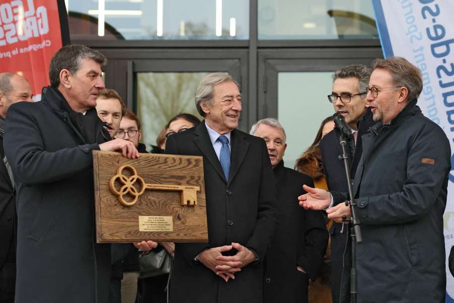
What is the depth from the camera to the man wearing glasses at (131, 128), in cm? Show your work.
Edges: (117, 132), (147, 152)
Real size across the line of sight ~ 30.7 cm
Apparent size = sqrt((147 - 117)**2 + (152 - 132)**2) = 36 px
Focal length ~ 740 px
Distance = focal length * real size / apparent size = 740 * 30.7 / 36 = 631.1 cm
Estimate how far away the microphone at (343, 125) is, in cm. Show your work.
Edges: (334, 113), (350, 137)
Real size across the line of sight ~ 16.7 cm
Apparent size = sqrt((350 - 334)**2 + (137 - 113)**2) = 29 px
Distance = focal length * real size / apparent size = 740 * 16.7 / 29 = 426.1 cm
